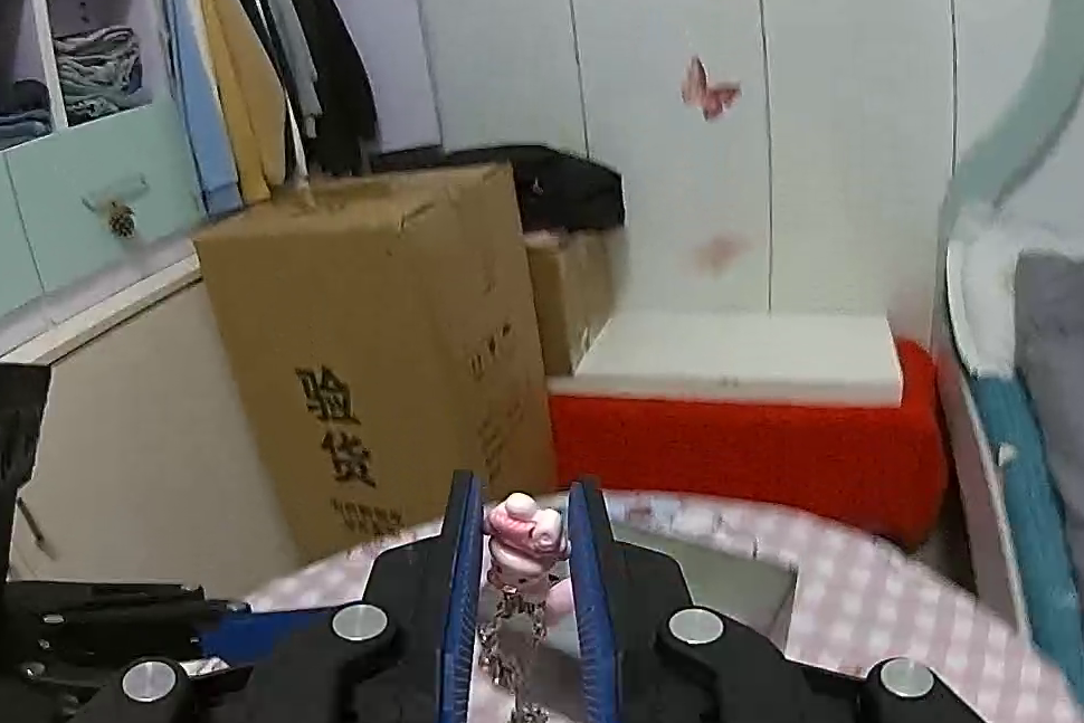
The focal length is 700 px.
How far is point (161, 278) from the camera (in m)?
1.041
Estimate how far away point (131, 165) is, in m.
1.016
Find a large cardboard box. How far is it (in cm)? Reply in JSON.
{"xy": [377, 317], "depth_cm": 93.0}
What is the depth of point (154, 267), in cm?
108.1
